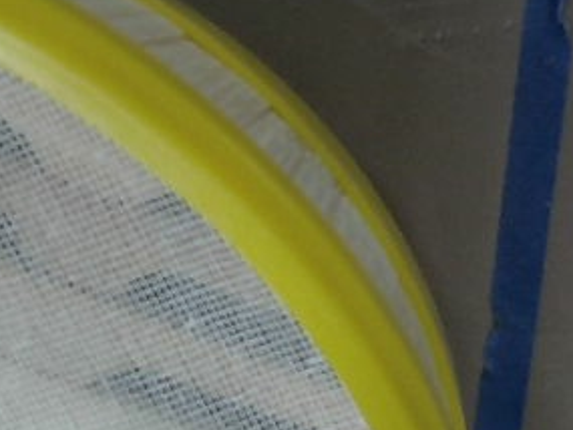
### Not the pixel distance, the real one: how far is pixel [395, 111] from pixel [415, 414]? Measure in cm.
I get 7.5 centimetres.

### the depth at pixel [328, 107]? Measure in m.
Looks like 0.180 metres.

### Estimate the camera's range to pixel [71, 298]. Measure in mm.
About 164 millimetres from the camera.

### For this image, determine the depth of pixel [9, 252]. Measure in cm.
Close to 16.5 centimetres.

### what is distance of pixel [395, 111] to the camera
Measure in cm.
Estimated at 17.9 centimetres.

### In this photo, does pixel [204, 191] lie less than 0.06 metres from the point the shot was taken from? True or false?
False.

